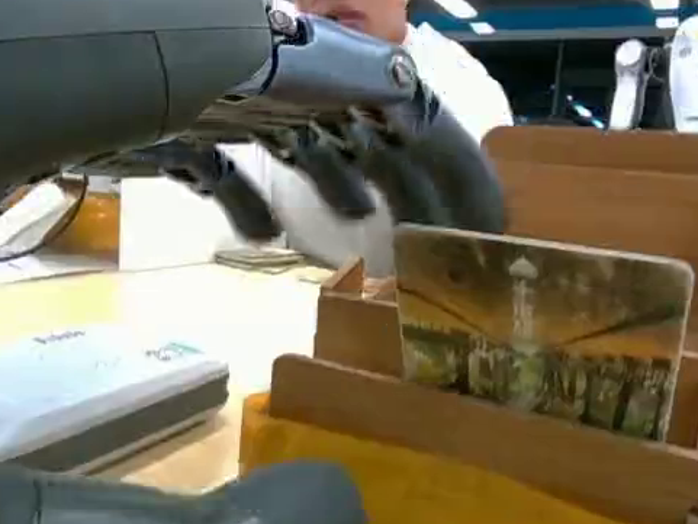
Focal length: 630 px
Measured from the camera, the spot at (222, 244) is 69.2 cm away.
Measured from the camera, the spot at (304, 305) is 52.0 cm away.
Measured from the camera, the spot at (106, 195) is 64.8 cm away.
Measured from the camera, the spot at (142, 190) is 59.3 cm away.
